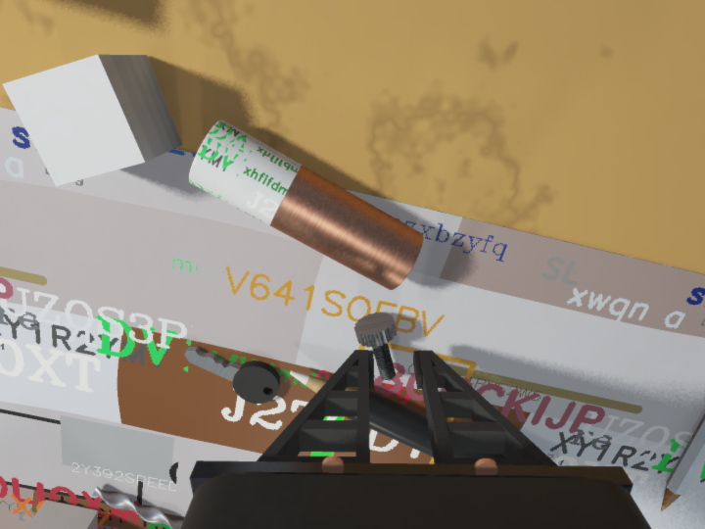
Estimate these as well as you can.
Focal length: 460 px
Prompt: Give me the range from the camera to the key at (242,375).
A) 54 millimetres
B) 98 millimetres
C) 178 millimetres
D) 323 millimetres
Response: C

Prompt: how about the bolt at (378,338), is it farther than 200 millimetres from the camera
A) Yes
B) No
Response: B

Prompt: From the camera, how far is the battery at (305,206)?
A) 276 millimetres
B) 132 millimetres
C) 191 millimetres
Response: B

Prompt: Camera-to-cube at (95,116) range?
A) 204 millimetres
B) 117 millimetres
Response: B

Prompt: In this picture, how far from the camera is the surface at (263,304)?
A) 285 millimetres
B) 482 millimetres
C) 169 millimetres
D) 100 millimetres
Response: C

Prompt: Compute the depth of the surface at (687,208) in camera coordinates.
A) 306 millimetres
B) 149 millimetres
Response: B

